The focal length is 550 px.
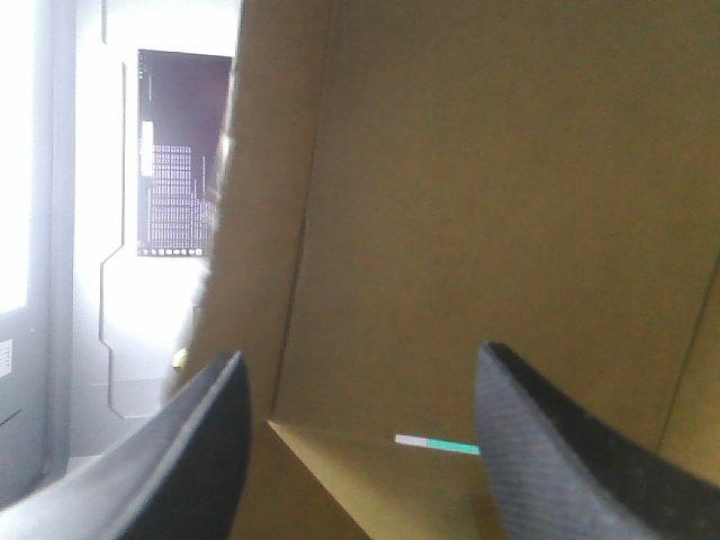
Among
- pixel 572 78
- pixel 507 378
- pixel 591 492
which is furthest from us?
pixel 572 78

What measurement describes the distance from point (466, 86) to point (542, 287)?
0.079 m

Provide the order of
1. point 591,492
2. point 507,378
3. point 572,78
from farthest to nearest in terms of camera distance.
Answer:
point 572,78, point 507,378, point 591,492

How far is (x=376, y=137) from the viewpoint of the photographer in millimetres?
203

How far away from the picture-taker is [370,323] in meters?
0.213

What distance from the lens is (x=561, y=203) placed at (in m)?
0.203

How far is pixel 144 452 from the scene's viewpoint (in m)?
0.079

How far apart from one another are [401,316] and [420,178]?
53mm

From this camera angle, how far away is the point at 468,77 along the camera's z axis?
0.199m

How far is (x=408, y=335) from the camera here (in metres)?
0.213

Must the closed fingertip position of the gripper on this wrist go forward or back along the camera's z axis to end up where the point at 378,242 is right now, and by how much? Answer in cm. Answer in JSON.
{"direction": "forward", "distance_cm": 8.9}

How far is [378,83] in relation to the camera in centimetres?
20.1

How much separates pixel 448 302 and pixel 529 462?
12.4cm

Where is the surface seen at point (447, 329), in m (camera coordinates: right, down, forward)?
(0.035, 0.033, 0.212)

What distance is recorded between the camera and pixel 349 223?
0.208m

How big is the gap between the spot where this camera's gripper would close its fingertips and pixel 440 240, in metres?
0.098

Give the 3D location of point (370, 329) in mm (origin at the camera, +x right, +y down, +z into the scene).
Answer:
(6, 33, 213)

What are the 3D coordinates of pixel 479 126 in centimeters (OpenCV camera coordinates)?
(4.5, -4.2, 20.1)

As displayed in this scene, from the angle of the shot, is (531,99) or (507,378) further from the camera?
(531,99)

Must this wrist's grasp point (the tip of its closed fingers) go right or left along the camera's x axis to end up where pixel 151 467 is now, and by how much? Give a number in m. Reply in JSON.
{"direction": "left", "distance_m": 0.029}

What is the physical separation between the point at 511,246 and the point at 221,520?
14.3cm

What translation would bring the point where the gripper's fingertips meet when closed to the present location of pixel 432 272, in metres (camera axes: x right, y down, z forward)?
(0.027, -0.020, 0.089)

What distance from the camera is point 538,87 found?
0.649 ft

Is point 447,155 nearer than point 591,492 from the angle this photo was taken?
No

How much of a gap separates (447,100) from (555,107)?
38 mm

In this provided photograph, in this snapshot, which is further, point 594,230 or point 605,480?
point 594,230

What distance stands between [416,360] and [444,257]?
4.2 cm
